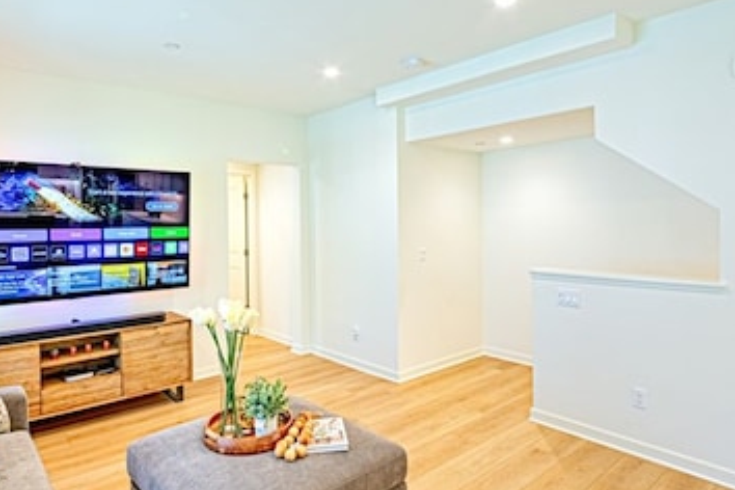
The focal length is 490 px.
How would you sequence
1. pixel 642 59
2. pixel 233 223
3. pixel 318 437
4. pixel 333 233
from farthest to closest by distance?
pixel 233 223, pixel 333 233, pixel 642 59, pixel 318 437

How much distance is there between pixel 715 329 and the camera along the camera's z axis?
276 cm

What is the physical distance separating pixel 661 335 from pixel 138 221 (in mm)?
3753

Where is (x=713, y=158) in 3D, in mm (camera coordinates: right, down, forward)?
(1839, -474, 2714)

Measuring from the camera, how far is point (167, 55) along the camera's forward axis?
3148 millimetres

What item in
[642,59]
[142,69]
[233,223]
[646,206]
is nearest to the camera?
[642,59]

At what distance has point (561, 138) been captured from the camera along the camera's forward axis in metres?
4.40

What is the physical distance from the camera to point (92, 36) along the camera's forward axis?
2795 mm

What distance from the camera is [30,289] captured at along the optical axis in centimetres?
340

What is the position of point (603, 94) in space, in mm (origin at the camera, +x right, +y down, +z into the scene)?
(1446, -946, 3079)

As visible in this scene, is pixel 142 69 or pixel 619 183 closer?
pixel 142 69

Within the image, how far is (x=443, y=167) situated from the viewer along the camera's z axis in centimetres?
474

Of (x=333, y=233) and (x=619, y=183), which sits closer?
(x=619, y=183)

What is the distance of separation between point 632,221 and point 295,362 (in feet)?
10.9

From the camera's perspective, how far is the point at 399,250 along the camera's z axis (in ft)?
14.2

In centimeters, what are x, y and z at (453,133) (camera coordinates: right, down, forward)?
(68, -92, 399)

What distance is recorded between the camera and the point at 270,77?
371cm

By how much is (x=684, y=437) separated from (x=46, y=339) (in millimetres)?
3970

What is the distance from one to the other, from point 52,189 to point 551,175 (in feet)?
13.7

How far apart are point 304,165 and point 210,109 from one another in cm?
117

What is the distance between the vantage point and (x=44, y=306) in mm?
3566

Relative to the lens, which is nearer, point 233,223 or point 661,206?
point 661,206

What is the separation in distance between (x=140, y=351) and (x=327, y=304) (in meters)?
1.99
